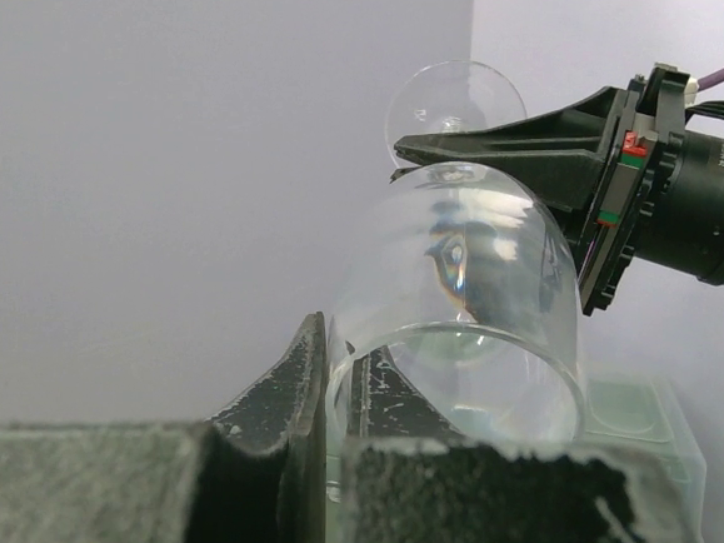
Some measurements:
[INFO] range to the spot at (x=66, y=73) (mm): 484
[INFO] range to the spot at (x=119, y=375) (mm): 581
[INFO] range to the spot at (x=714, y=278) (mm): 218
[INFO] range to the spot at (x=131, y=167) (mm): 538
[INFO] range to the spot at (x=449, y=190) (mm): 155
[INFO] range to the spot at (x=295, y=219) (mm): 674
